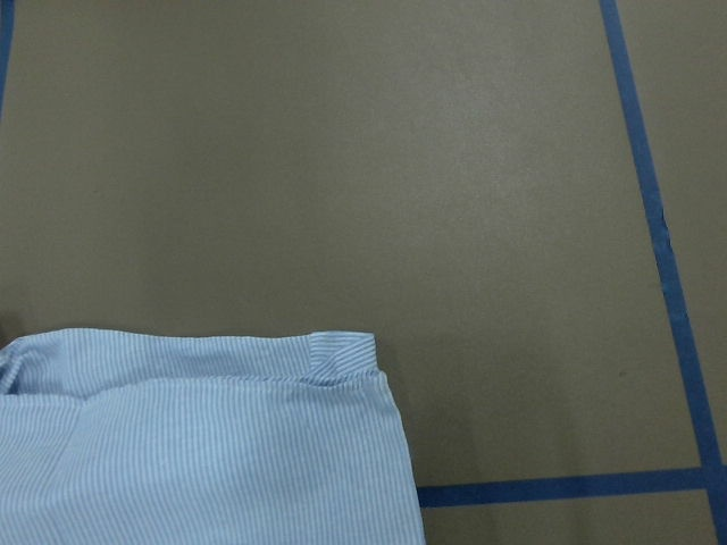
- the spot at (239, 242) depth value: 12 inches
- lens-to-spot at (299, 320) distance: 11 inches
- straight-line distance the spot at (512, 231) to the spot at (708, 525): 6 inches
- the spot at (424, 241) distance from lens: 11 inches
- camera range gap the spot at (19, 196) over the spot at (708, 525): 3 inches
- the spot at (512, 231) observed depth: 11 inches
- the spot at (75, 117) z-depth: 13 inches
